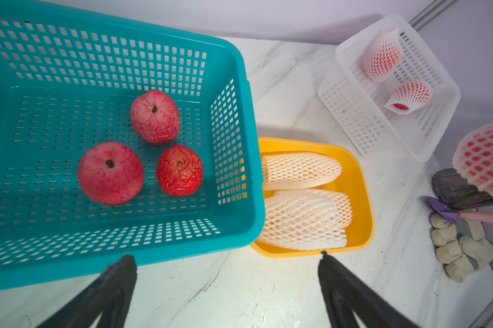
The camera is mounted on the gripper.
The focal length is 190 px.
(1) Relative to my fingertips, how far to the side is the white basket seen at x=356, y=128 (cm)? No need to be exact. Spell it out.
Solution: Twenty-seven centimetres right
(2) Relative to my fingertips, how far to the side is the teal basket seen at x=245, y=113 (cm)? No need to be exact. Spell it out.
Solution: Two centimetres right
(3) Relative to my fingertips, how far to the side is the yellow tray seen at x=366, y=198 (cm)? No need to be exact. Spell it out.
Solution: Twenty-four centimetres right
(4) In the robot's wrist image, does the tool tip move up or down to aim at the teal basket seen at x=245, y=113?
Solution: Up
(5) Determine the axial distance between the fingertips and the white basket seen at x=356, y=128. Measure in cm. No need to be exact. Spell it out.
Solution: Thirty-three centimetres
